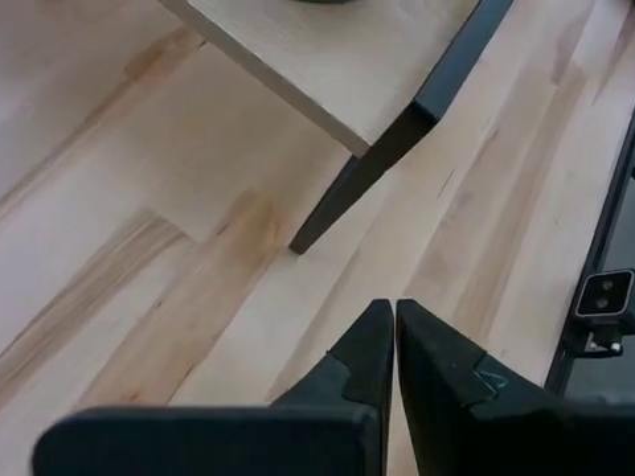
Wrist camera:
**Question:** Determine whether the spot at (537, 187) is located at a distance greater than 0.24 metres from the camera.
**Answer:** yes

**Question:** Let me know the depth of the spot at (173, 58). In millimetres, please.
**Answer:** about 304 millimetres

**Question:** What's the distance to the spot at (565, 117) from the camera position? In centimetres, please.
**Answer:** about 40.5 centimetres

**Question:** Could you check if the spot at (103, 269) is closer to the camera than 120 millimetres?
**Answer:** no

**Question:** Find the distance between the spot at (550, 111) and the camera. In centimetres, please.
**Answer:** about 40.1 centimetres

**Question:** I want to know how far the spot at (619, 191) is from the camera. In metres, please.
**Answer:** about 0.402 metres

